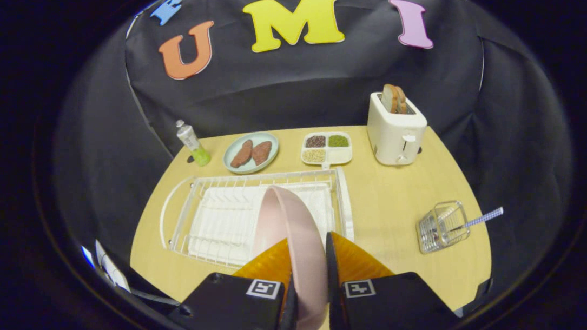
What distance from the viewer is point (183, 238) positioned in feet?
1.289

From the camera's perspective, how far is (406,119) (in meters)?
0.347

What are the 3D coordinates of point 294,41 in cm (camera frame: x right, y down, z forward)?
(-1.9, -51.5, 47.7)

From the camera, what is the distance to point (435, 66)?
0.423 meters

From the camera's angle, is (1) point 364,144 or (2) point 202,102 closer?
(1) point 364,144

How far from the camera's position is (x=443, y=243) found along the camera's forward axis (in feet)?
0.661

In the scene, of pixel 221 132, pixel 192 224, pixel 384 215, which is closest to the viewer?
pixel 384 215

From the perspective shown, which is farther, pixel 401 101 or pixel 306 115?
pixel 306 115

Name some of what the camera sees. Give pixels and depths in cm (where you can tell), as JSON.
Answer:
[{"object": "white wire dish rack", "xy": [202, 222]}, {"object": "plate", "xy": [289, 226]}, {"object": "small wire basket", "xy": [441, 226]}, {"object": "counter", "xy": [392, 205], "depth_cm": 36.3}, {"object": "spoon", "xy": [482, 219]}]

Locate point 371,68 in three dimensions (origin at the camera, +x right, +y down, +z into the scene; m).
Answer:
(0.283, -0.429, 0.521)

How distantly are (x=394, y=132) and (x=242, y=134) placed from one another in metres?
0.613

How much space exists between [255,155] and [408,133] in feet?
1.562

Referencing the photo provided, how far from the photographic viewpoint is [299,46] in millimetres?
491

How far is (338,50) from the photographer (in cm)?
48.6

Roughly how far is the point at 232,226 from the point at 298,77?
617 mm

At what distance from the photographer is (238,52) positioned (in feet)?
1.672

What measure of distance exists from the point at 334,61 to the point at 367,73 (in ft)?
0.461

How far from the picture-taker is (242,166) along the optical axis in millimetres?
573
